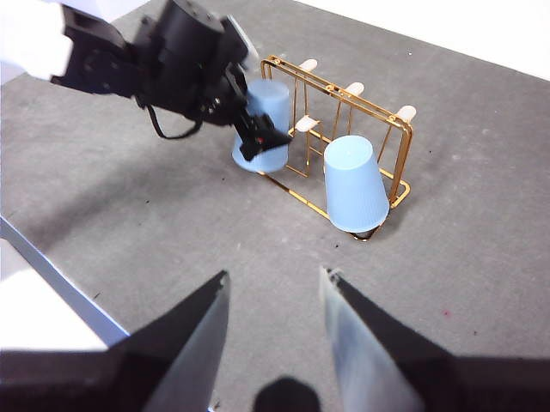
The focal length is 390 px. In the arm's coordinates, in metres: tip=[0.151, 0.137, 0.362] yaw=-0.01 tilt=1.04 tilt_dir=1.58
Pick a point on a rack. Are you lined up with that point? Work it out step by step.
Rack: pixel (404, 146)
Spot straight below the gripper: below the picture
Gap right in the picture ≈ 0.138 m
Gap up in the picture ≈ 0.274 m
Picture right, in the arm's axes = (cos(yaw), sin(yaw)) = (cos(-0.01), sin(-0.01)) = (1.000, -0.010)
Picture up, in the arm's axes = (-sin(yaw), cos(yaw)) = (0.010, 1.000)
Move = gap right * picture right + gap up * picture up = 0.138 * (1.000, -0.010) + 0.274 * (0.010, 1.000) = (0.141, 0.273) m
Goal = tip + move = (0.151, 0.137) + (0.141, 0.273) = (0.292, 0.410) m
Length of the move = sqrt(0.141^2 + 0.273^2) = 0.307 m
Lined up (within 0.02 m)? 0.307 >= 0.02, so no
